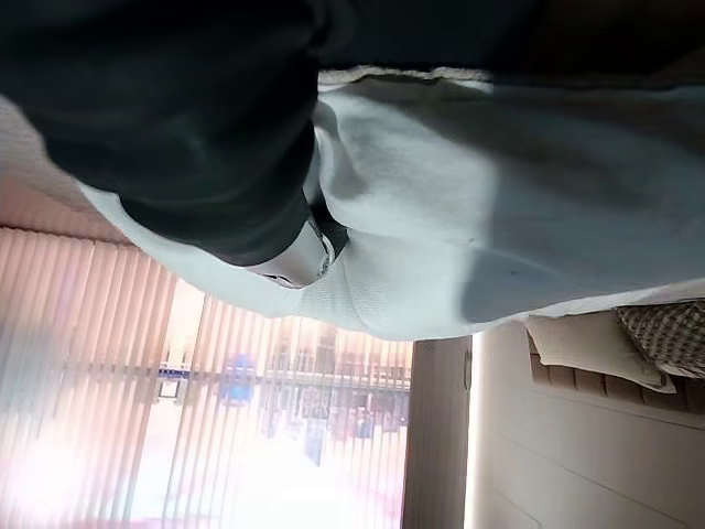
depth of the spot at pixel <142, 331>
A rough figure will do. 69 in
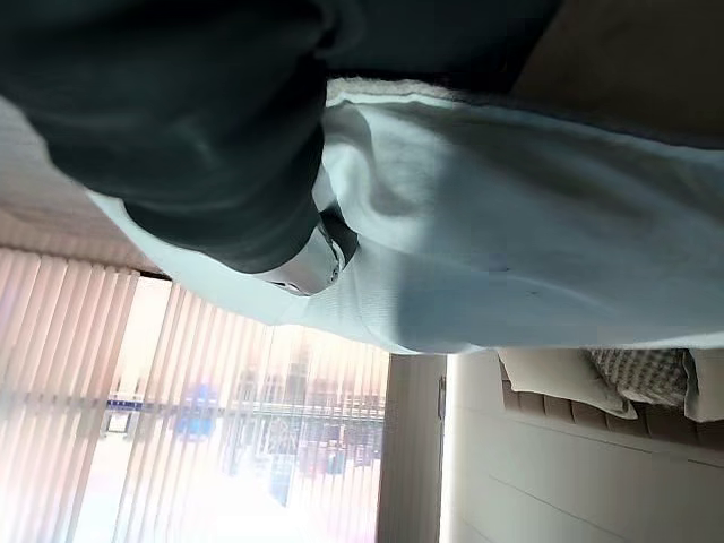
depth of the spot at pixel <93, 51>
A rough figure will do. 5 in
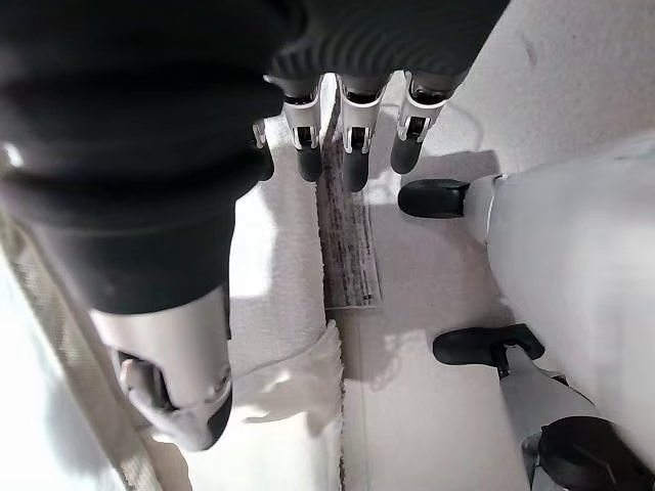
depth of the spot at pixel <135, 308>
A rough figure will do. 5 in
